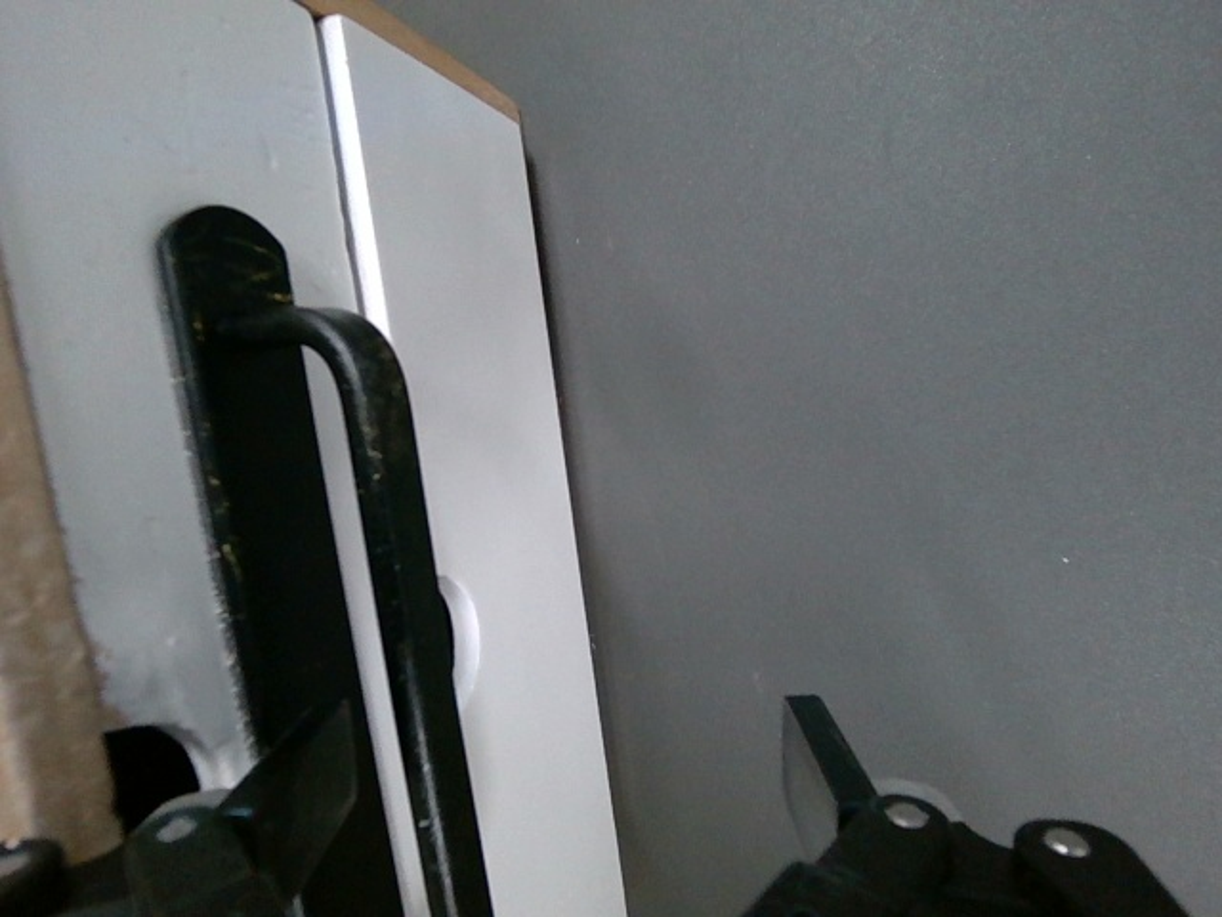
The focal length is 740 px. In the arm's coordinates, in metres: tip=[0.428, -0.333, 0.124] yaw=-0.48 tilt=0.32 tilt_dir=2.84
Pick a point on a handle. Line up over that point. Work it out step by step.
Handle: pixel (226, 262)
Where the gripper would land: (697, 578)
Gap right in the image ~ -0.058 m
Gap up in the image ~ 0.105 m
Image right, in the arm's axes = (cos(yaw), sin(yaw)) = (cos(-0.48), sin(-0.48)) = (0.887, -0.462)
Image up, in the arm's axes = (-sin(yaw), cos(yaw)) = (0.462, 0.887)
Move = gap right * image right + gap up * image up = -0.058 * (0.887, -0.462) + 0.105 * (0.462, 0.887) = (-0.003, 0.120) m
Target = tip + move = (0.428, -0.333) + (-0.003, 0.120) = (0.425, -0.213) m
Distance to move = sqrt((-0.003)**2 + 0.120**2) = 0.120 m
Lined up before the move (within 0.02 m)? 0.120 >= 0.02, so no
